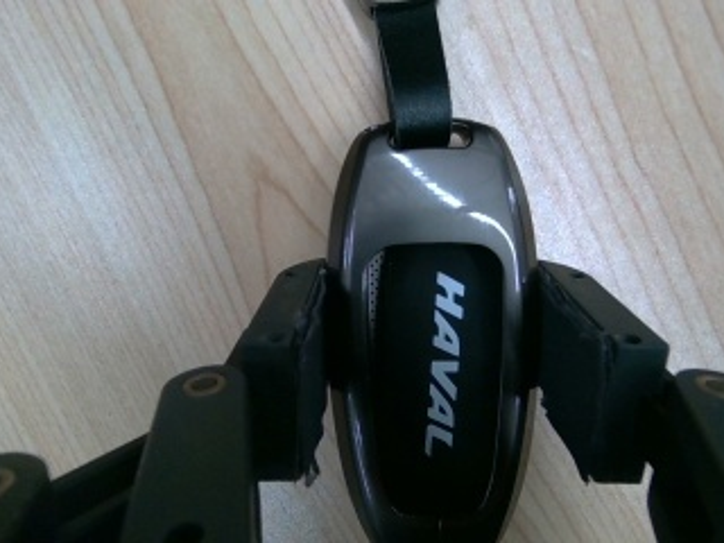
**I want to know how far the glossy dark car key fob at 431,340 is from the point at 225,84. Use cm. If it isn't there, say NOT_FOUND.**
I'd say 7.1 centimetres.

